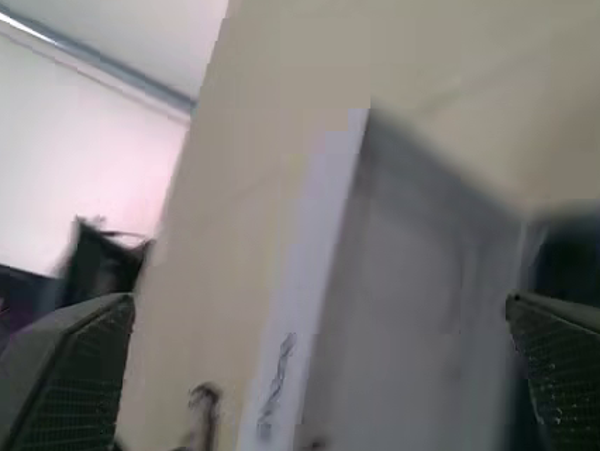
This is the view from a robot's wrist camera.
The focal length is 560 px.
Depth of the spot at pixel (597,355) from the viewer? Answer in cm. 7.6
Report the depth value at the spot at pixel (482,78). Answer in cm. 29.6
depth from camera for the spot at pixel (92,326)
Answer in cm. 7.7
As seen in the photo, which lies farther from the camera: the spot at pixel (48,439) or the spot at pixel (480,85)? spot at pixel (480,85)
How far would I have to move to get from the spot at pixel (495,88) to the spot at pixel (482,78) in a straight line? Answer in cm. 1.3
What's the z-distance of the spot at pixel (535,233) from the camera? Answer in cm. 21.4
Is the gap between the camera and the spot at pixel (495,88) smaller than 17 cm? Yes or no? No.
What's the length of the vector from the spot at pixel (92,326) to the spot at pixel (480,85)? Answer in cm. 26.3
